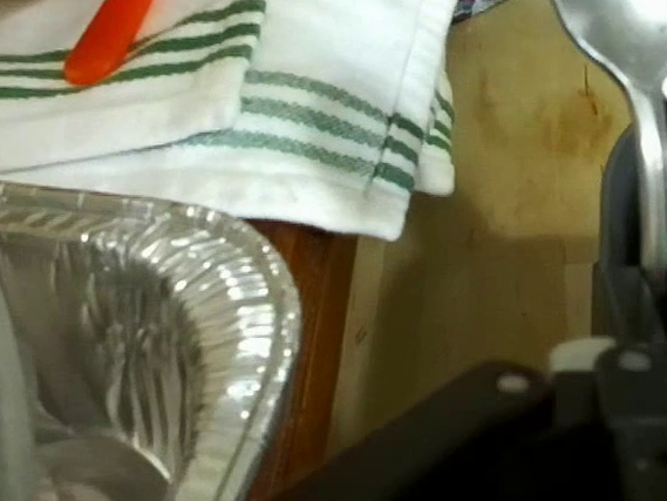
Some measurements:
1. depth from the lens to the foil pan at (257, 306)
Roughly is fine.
~175 mm
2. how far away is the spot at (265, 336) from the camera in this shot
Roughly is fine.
~171 mm
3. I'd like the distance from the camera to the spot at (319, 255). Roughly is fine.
~280 mm
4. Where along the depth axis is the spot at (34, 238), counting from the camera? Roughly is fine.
~203 mm
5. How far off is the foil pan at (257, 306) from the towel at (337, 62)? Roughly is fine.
~152 mm
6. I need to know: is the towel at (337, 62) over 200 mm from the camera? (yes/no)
yes
